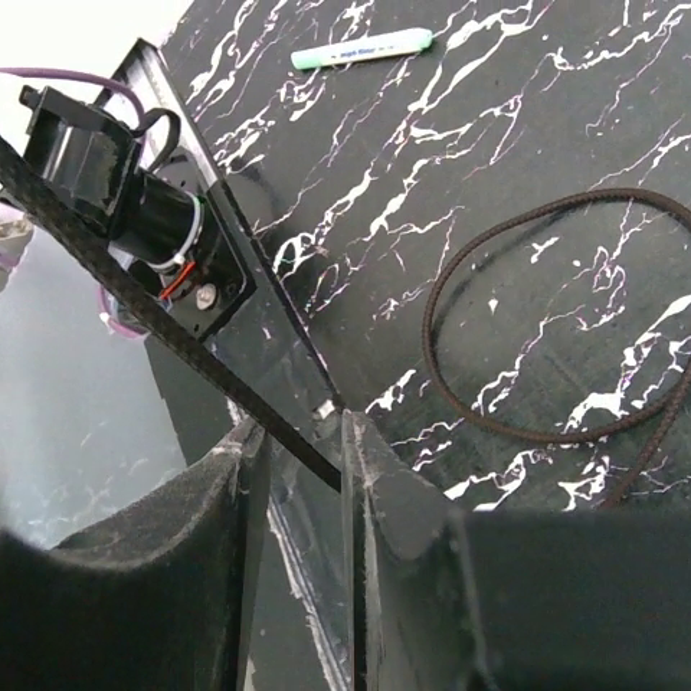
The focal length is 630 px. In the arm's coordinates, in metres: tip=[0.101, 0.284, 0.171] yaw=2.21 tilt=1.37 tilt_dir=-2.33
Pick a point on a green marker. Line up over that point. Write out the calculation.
Green marker: pixel (408, 42)
Spot straight below the gripper: (555, 512)
Error right in the picture ≈ -0.040 m
Error up in the picture ≈ 0.293 m
Picture right, in the arm's axes = (cos(yaw), sin(yaw)) = (cos(2.21), sin(2.21)) = (-0.597, 0.803)
Picture up, in the arm's axes = (-sin(yaw), cos(yaw)) = (-0.803, -0.597)
Move = error right · picture right + error up · picture up = -0.040 · (-0.597, 0.803) + 0.293 · (-0.803, -0.597) = (-0.211, -0.207) m
New position = tip + move = (0.101, 0.284) + (-0.211, -0.207) = (-0.110, 0.077) m
Distance to move = √((-0.211)² + (-0.207)²) = 0.296 m
Lined up before moving (within 0.02 m)? 0.296 ≥ 0.02, so no
